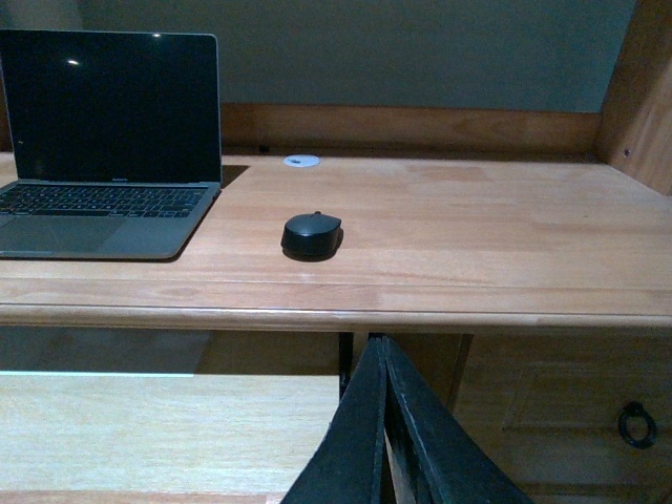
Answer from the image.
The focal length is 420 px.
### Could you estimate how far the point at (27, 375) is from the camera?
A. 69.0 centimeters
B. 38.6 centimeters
B. 38.6 centimeters

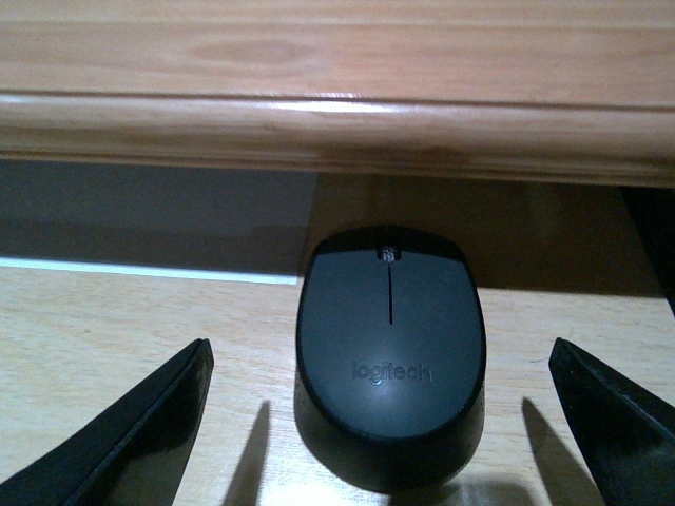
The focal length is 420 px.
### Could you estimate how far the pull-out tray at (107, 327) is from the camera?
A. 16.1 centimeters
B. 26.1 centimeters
A. 16.1 centimeters

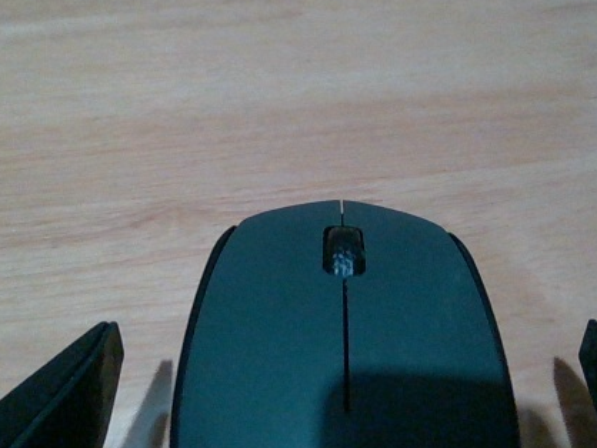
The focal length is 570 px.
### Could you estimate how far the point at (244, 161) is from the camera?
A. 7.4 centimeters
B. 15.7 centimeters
B. 15.7 centimeters

